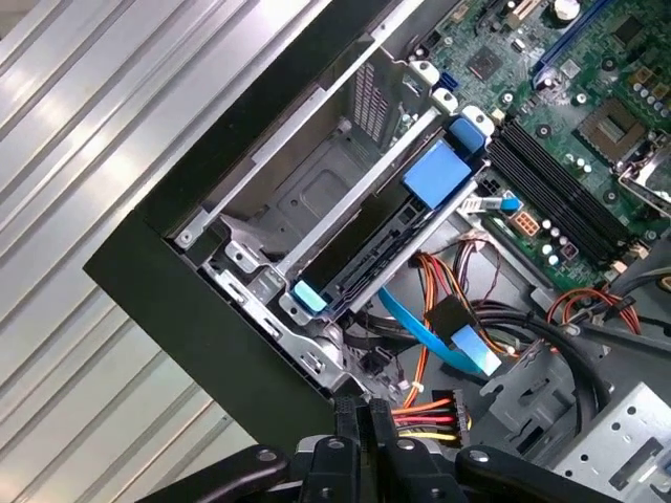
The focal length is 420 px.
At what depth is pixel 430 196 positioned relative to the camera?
193 millimetres

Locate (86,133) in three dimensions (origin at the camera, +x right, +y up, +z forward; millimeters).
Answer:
(-217, 108, 358)

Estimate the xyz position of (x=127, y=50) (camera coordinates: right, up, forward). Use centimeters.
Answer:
(-18.1, 17.9, 35.7)

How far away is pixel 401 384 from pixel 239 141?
24.0 cm

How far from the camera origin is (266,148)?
185 millimetres

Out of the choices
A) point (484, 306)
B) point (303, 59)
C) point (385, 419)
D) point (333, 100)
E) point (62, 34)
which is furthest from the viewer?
point (62, 34)

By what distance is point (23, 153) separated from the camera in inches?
14.11

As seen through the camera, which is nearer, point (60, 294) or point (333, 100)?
point (333, 100)

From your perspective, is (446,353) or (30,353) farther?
(30,353)

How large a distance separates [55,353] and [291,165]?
26.5 centimetres

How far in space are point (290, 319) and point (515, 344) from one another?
202mm

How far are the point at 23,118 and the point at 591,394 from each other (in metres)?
0.483

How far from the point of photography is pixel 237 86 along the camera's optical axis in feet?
1.164

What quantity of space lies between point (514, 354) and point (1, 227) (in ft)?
1.420

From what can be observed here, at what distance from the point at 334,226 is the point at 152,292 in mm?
87

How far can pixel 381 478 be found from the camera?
10.7 cm

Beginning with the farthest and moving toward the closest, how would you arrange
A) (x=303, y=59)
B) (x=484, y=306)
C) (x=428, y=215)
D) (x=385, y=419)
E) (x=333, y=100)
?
(x=484, y=306) > (x=333, y=100) > (x=428, y=215) > (x=303, y=59) > (x=385, y=419)

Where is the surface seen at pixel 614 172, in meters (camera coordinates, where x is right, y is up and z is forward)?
(0.223, 0.067, 0.327)

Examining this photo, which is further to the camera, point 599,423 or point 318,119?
point 318,119

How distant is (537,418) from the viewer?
333 mm

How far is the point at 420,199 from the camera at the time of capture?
194 millimetres

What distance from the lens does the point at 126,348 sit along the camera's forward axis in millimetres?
357

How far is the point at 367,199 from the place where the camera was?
19.8 cm
